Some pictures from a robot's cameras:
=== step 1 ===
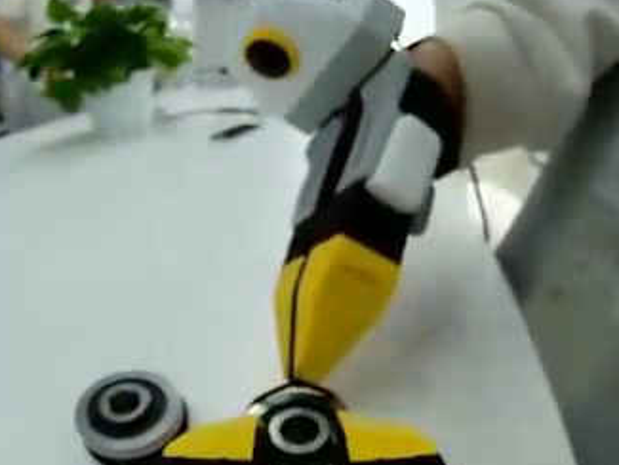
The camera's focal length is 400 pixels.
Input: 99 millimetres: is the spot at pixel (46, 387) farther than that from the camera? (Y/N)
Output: Y
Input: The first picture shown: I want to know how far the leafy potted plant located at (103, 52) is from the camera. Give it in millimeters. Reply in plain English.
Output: Approximately 626 millimetres.
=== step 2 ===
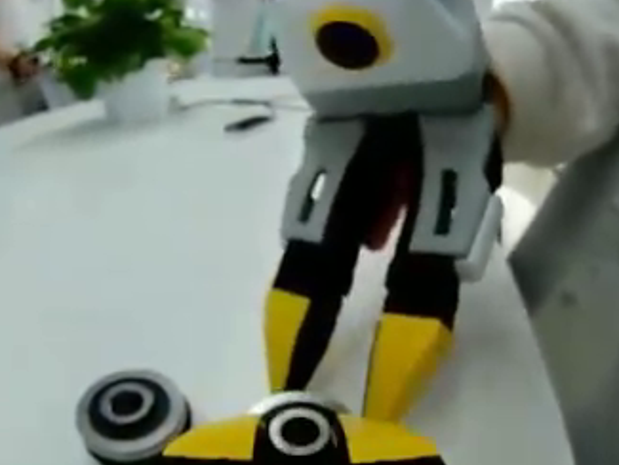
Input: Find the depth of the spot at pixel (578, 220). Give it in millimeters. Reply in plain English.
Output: The camera is 230 millimetres from the spot at pixel (578, 220).
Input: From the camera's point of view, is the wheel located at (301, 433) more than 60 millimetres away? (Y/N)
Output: Y
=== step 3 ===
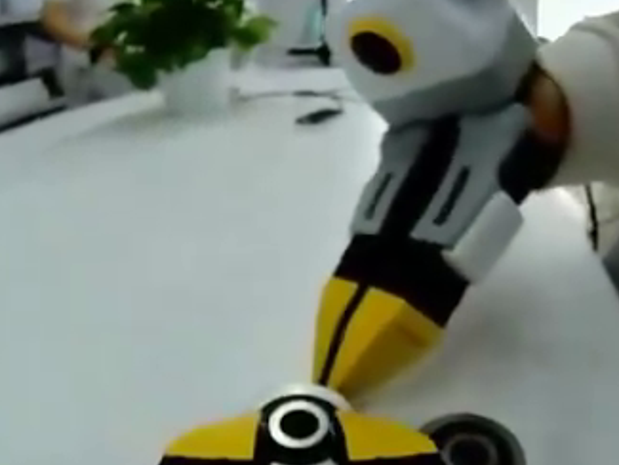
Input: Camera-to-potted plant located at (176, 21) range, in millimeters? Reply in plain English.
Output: Looks like 628 millimetres.
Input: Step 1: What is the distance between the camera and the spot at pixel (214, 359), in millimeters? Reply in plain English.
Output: 179 millimetres.
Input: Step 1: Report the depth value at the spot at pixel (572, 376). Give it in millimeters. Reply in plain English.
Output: I'd estimate 196 millimetres.
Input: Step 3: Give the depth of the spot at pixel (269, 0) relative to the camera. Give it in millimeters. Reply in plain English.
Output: Around 4238 millimetres.
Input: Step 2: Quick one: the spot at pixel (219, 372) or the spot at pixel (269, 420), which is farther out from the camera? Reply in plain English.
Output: Probably the spot at pixel (219, 372).
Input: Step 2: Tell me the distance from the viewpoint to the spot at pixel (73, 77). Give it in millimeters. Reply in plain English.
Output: That's 639 millimetres.
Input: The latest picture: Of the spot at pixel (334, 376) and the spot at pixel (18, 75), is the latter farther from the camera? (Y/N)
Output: Y
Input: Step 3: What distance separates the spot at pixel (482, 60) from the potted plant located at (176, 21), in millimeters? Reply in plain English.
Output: roughly 666 millimetres
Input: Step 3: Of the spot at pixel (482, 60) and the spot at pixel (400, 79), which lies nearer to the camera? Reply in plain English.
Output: It's the spot at pixel (482, 60).
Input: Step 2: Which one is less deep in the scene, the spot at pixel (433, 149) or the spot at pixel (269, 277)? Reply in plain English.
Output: Closer: the spot at pixel (433, 149)
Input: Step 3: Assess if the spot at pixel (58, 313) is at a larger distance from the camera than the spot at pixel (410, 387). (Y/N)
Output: Y
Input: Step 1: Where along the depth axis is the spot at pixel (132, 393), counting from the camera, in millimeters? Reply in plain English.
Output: That's 132 millimetres.
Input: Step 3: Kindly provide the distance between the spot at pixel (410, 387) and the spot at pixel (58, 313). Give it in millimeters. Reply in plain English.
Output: Roughly 194 millimetres.
